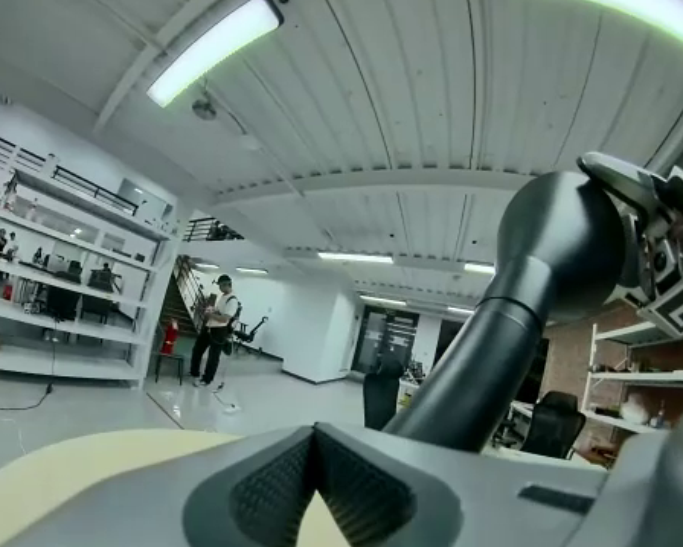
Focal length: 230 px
(1) what's the real distance the spot at (246,249) to the spot at (468,204)
Round it. Answer in a sentence.
Solution: The 3D distance between the spot at (246,249) and the spot at (468,204) comes to 15 feet.
(2) From this vantage point, how far off is the spot at (468,204)? Round it. Answer in a sentence.
Solution: The distance from the camera to the spot at (468,204) is 8 feet.
(3) From the camera's point of view, is the spot at (118,214) or the spot at (240,244) farther away? Answer in a sentence.
Solution: Ranking the spot at (240,244) and the spot at (118,214) by depth, the farther comes out as the spot at (240,244).
(4) The spot at (169,375) or the spot at (246,249), farther from camera? Answer in a sentence.
Solution: Of the spot at (169,375) and the spot at (246,249), the one farther from the camera is the spot at (246,249).
(5) Where along the depth axis is the spot at (429,223), counting from the camera? Round it. Tell me briefly.
Solution: The depth of the spot at (429,223) is 10 feet.
(6) Camera distance of the spot at (166,339)? Round it. Answer in a sentence.
Solution: The range from the camera to the spot at (166,339) is 8 feet.
(7) Estimate the true distance between the spot at (240,244) and the spot at (166,339). Round it. Answer in a sentence.
Solution: The actual distance between the spot at (240,244) and the spot at (166,339) is close to 11 feet.
